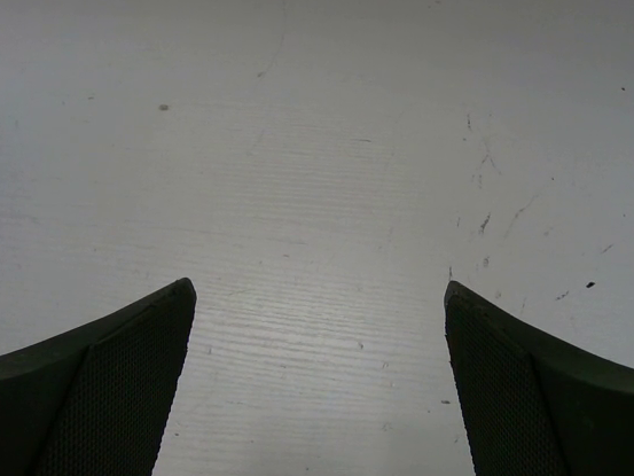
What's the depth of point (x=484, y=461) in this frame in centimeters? It's roughly 10cm from the lens.
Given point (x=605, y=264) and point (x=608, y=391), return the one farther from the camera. Farther: point (x=605, y=264)
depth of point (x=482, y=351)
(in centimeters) It's roughly 11cm from the lens.
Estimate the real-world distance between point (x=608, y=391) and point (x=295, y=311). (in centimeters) They're about 20cm apart.
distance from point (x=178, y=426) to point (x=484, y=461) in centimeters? Estimated: 17cm.
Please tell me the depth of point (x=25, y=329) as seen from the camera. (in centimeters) That's 25cm.
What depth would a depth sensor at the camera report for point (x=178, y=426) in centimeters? Close to 23cm.
